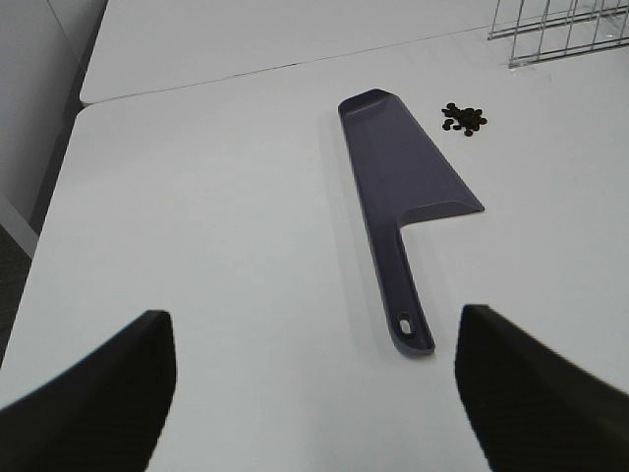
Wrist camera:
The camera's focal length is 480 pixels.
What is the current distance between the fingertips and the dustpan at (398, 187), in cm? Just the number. 38.2
